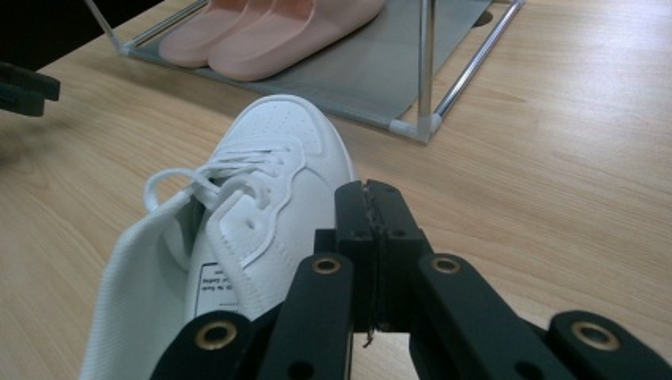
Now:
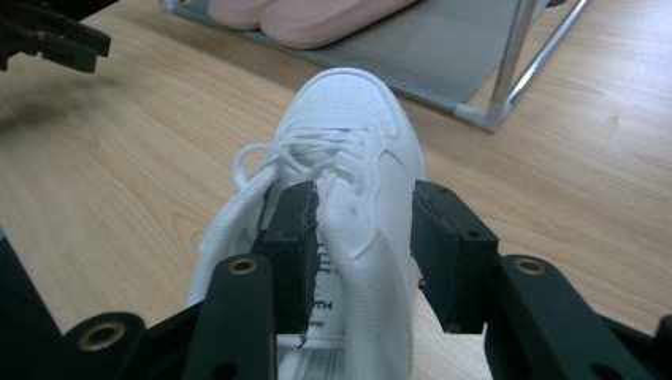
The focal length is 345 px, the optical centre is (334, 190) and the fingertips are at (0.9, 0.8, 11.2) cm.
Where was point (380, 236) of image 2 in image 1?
[279, 245]
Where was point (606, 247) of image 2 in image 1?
[529, 242]
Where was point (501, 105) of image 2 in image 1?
[429, 117]
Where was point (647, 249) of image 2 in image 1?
[566, 240]
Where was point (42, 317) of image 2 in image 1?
out of view
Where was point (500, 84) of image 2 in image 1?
[421, 98]
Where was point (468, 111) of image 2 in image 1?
[401, 126]
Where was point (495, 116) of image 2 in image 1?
[425, 128]
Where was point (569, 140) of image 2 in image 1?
[495, 145]
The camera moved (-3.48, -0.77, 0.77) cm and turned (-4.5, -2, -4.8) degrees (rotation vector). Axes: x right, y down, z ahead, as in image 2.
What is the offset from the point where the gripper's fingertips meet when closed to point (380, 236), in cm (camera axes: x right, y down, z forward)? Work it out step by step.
In image 1: (279, 245)
Lens distortion: small
Without the rotation = (279, 245) rotated by (4.5, 2, 4.8) degrees = (288, 213)
Shift in x = 288 - 380 = -92 px
Pixels from centre = 288 - 334 = -46 px
Depth = (focal length * move right - pixels from centre * move ahead) / shift = (345 * (-3.48) - (-46) * 0.77) / (-92) = (-1200.6 - (-35.42)) / (-92) = -1165.18 / (-92) = 12.7 cm
Right of the camera = (x - centre x) * depth / focal length = (380 - 334) * 12.7 / 345 = 1.7 cm
Down from the camera = (y - centre y) * depth / focal length = (236 - 190) * 12.7 / 345 = 1.7 cm
Offset = (right, down, depth) - fingertips = (1.7, 1.7, 12.7) - (0.9, 0.8, 11.2) = (0.8, 0.9, 1.5) cm
Would the fingertips close on that exact spot? maybe
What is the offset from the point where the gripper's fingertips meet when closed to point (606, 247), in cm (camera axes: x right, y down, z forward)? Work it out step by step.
In image 1: (529, 242)
Lens distortion: small
Without the rotation = (529, 242) rotated by (4.5, 2, 4.8) degrees = (539, 232)
Shift in x = 539 - 606 = -67 px
Pixels from centre = 539 - 334 = 205 px
Depth = (focal length * move right - pixels from centre * move ahead) / shift = (345 * (-3.48) - 205 * 0.77) / (-67) = (-1200.6 - 157.85) / (-67) = -1358.45 / (-67) = 20.3 cm
Right of the camera: about 16.2 cm
Down from the camera: about 3.4 cm
Offset = (right, down, depth) - fingertips = (16.2, 3.4, 20.3) - (0.9, 0.8, 11.2) = (15.3, 2.6, 9.1) cm
Would the fingertips close on that exact spot? no
